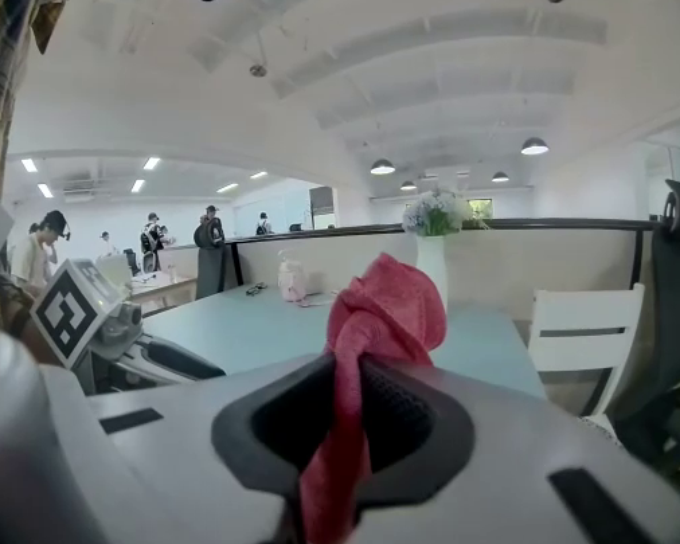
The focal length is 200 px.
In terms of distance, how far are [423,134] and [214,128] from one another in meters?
4.370

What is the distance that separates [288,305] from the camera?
749mm

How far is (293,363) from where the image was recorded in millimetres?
91

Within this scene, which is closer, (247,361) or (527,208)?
(247,361)

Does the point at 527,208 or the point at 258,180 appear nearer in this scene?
the point at 527,208

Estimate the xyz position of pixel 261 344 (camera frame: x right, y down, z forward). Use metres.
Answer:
(-0.201, 0.187, 0.491)

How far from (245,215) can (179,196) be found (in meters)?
1.960

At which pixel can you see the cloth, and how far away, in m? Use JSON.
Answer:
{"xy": [378, 319], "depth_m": 0.108}

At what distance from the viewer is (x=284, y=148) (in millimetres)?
3490

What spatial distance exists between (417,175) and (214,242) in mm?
5890

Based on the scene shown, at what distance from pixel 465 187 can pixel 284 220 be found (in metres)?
5.234

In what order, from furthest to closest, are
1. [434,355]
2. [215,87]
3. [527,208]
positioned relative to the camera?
[527,208], [215,87], [434,355]

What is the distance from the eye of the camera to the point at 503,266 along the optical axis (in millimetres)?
509

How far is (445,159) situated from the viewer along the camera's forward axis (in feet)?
15.408

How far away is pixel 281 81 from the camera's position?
2.608 meters

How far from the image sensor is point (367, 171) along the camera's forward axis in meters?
5.803

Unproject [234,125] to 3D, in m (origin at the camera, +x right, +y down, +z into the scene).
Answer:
(-1.739, -2.311, 2.578)

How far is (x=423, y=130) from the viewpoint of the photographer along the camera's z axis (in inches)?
149.40
